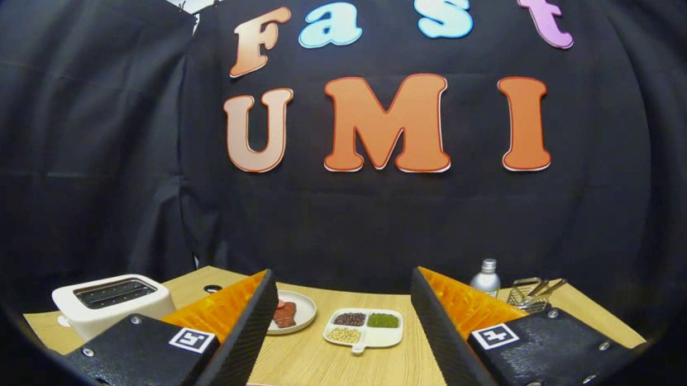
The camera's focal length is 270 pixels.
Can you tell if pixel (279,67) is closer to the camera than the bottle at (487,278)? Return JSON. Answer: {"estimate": false}
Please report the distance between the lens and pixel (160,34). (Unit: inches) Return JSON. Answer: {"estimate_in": 36.3}
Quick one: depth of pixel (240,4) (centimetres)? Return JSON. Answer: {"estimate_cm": 99.7}
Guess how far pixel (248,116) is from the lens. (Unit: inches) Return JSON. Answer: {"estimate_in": 37.4}
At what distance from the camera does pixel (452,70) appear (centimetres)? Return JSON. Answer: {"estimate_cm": 70.5}
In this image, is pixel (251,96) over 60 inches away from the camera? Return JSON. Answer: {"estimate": false}
